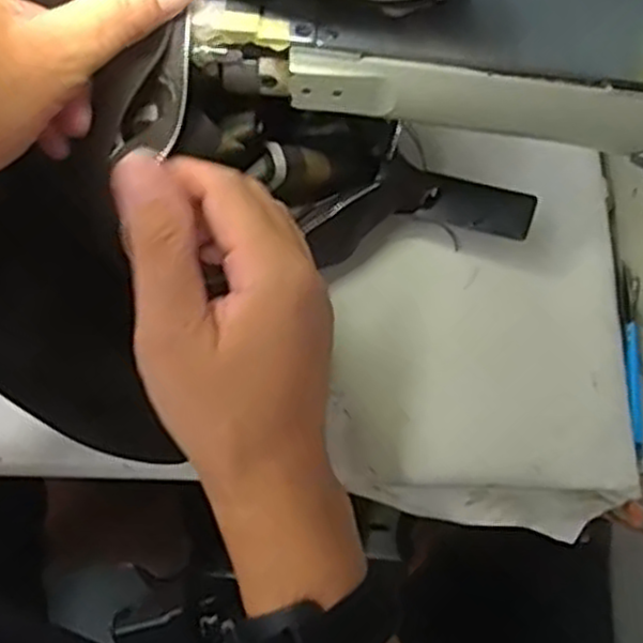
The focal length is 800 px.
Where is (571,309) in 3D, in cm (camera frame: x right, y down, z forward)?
(13.1, -0.6, 41.4)

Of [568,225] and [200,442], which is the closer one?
[200,442]

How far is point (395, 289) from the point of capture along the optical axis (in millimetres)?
411

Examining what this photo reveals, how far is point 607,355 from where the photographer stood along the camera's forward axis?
403mm

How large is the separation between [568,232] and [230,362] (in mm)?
232

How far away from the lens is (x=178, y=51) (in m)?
0.31

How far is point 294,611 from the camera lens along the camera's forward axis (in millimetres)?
283

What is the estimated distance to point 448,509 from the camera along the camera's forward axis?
0.43m

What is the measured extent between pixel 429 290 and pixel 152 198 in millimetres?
180

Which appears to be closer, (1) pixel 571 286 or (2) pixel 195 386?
(2) pixel 195 386

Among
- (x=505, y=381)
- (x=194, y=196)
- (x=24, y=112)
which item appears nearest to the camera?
(x=24, y=112)

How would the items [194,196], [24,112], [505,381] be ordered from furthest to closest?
[505,381] → [194,196] → [24,112]

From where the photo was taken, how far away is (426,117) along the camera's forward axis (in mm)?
338

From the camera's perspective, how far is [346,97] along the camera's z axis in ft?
1.08

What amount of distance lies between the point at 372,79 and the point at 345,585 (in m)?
0.20

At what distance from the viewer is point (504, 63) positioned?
1.024 feet

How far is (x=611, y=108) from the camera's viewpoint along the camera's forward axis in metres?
0.32

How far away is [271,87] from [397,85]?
0.172ft

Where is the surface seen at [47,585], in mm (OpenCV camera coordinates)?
(-156, 151, 469)

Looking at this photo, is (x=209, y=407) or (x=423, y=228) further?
(x=423, y=228)

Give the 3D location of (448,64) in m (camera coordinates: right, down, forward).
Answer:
(0.050, -0.101, 0.312)

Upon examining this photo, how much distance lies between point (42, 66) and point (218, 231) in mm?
79
